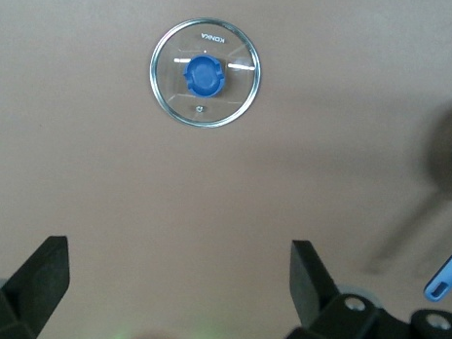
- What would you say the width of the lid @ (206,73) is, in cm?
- Around 17 centimeters, I'd say.
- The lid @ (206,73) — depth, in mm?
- Around 543 millimeters.
